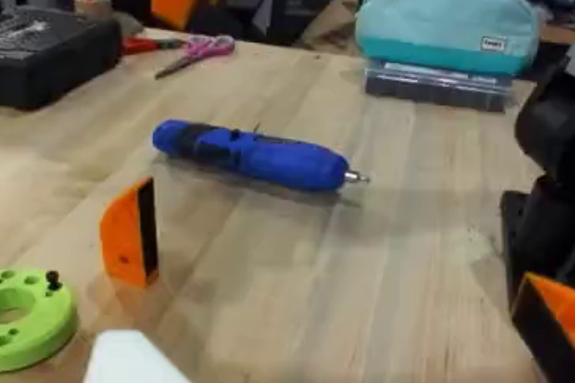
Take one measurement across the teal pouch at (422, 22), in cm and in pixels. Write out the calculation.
Real span ≈ 23.1 cm
Edge pixels: (358, 15), (538, 37)
Span in pixels = √((538 − 358)² + (37 − 15)²) = 181 px
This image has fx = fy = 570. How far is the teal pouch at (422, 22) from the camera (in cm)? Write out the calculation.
Distance from the camera = focal length × real span ÷ span in pixels = 570 × 23.1 ÷ 181 = 72.7 cm
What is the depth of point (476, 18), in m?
0.729
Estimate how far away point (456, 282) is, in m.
0.465
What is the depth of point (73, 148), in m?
0.625
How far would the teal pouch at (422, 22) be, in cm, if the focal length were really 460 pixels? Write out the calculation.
Distance from the camera = focal length × real span ÷ span in pixels = 460 × 23.1 ÷ 181 = 58.7 cm
